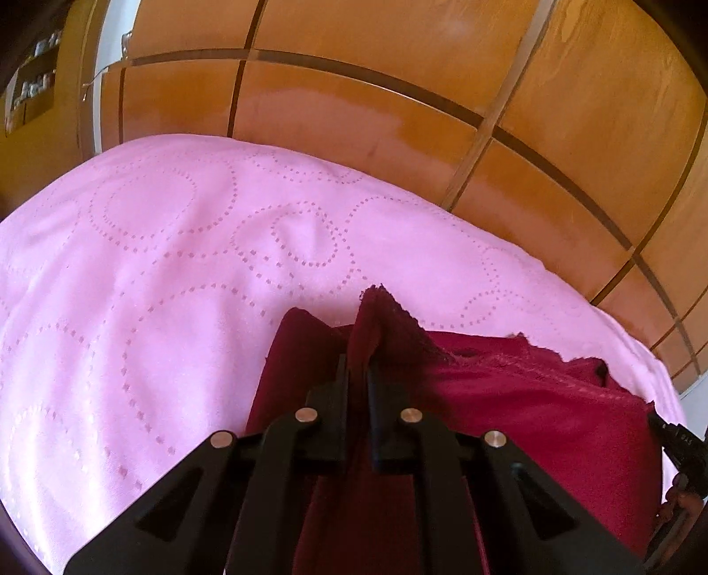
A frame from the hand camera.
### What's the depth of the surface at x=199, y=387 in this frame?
110 millimeters

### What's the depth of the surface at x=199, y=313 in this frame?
136 millimeters

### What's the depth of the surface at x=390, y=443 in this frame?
69 millimeters

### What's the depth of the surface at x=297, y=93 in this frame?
323 millimeters

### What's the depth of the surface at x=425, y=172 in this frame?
376 millimeters

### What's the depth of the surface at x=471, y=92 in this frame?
268 millimeters

